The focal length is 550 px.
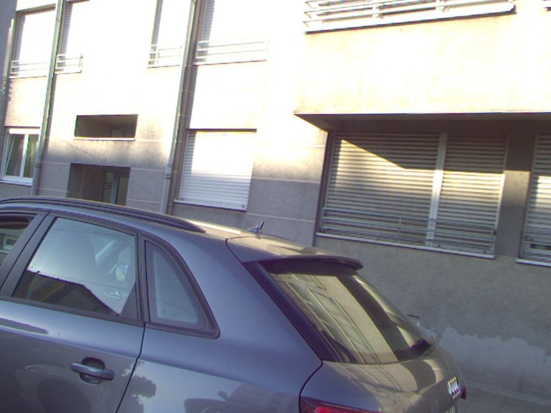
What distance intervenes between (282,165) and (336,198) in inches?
41.1

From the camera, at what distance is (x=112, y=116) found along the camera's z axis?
1105cm

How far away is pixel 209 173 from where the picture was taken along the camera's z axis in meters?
9.76

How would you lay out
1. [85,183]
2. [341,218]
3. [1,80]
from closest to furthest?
[341,218], [85,183], [1,80]

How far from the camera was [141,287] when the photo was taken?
246 cm

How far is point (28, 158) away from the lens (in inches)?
505

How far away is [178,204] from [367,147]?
3.64 metres

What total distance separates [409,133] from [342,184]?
1.20 meters

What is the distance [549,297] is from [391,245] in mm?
2042

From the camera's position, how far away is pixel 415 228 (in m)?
7.76

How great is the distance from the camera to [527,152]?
7.12m

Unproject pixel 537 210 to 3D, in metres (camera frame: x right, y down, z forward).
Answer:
(3.25, 0.07, 7.05)

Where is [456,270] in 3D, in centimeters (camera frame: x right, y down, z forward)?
(237, 83, 737)

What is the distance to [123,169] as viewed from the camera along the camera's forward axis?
11.0m

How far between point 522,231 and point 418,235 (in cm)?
130

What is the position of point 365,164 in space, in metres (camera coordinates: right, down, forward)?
(1.32, -0.58, 8.27)

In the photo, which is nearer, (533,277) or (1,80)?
(533,277)

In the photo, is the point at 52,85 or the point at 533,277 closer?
the point at 533,277

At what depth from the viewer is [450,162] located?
766cm

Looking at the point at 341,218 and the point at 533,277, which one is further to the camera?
the point at 341,218

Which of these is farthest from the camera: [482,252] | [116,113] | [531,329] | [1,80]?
[1,80]

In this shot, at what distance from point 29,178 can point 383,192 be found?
366 inches

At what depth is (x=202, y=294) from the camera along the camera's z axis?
121 inches
